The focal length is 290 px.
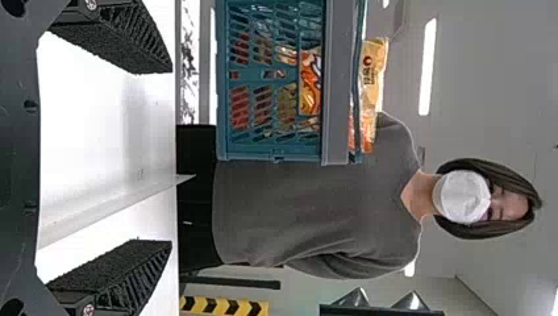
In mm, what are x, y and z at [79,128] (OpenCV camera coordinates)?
(-265, -38, 376)

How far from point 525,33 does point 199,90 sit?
276.9 centimetres

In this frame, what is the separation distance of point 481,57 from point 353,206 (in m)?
2.913

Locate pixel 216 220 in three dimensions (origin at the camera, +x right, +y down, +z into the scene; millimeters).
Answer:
(-157, 160, 716)

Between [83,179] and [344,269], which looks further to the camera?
[344,269]

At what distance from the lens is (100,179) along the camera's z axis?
16.37 inches

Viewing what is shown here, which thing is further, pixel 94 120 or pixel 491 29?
pixel 491 29

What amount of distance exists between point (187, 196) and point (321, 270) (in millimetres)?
427

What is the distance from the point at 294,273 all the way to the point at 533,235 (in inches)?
79.50

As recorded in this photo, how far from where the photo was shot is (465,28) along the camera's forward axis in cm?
303.6

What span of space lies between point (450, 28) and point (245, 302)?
3.713 m

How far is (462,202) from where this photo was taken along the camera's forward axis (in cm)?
68.3

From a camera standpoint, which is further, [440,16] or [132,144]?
[440,16]

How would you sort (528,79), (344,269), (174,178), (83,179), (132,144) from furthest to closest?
(528,79)
(344,269)
(174,178)
(132,144)
(83,179)

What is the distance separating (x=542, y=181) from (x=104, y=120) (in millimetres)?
2612

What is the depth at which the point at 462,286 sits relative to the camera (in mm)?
2783

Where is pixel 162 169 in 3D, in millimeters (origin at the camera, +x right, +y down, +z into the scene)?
(-246, 26, 601)

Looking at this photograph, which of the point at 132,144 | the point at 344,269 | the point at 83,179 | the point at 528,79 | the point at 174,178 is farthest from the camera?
the point at 528,79

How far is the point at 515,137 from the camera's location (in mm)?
2246

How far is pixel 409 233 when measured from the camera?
2.446 ft

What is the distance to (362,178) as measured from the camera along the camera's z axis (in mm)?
705

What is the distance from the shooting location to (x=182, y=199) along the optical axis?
2.495ft

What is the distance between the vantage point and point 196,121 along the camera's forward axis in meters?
2.736
